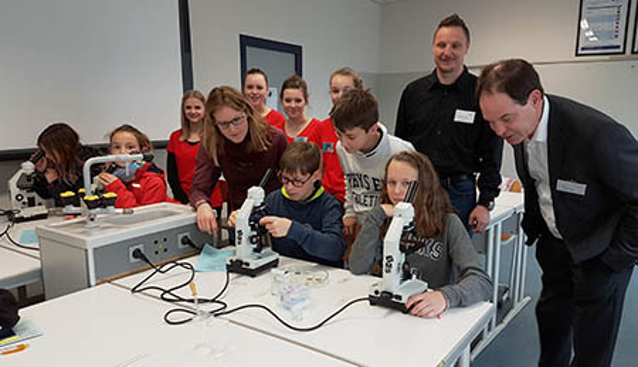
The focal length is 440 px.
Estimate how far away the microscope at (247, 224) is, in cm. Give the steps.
Edge pixels: (269, 169), (250, 276)
Physical size ~ 38.2 cm
Size in the image = sqrt((269 - 250)**2 + (276 - 169)**2) = 109 px
Depth = focal length * physical size / size in the image = 440 * 38.2 / 109 = 154.2 cm
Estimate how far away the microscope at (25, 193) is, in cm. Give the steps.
Edge pixels: (35, 151), (45, 217)
Physical size ~ 34.7 cm
Size in the image = sqrt((45 - 35)**2 + (217 - 151)**2) = 67 px
Depth = focal length * physical size / size in the image = 440 * 34.7 / 67 = 227.9 cm
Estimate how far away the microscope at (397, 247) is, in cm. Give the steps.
Edge pixels: (417, 182), (386, 308)
Physical size ~ 36.8 cm
Size in the image = sqrt((417 - 386)**2 + (308 - 182)**2) = 130 px
Depth = focal length * physical size / size in the image = 440 * 36.8 / 130 = 124.6 cm
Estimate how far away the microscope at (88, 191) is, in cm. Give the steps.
Edge pixels: (63, 217), (150, 155)
Physical size ~ 39.4 cm
Size in the image = sqrt((150 - 63)**2 + (217 - 155)**2) = 107 px
Depth = focal length * physical size / size in the image = 440 * 39.4 / 107 = 162.0 cm
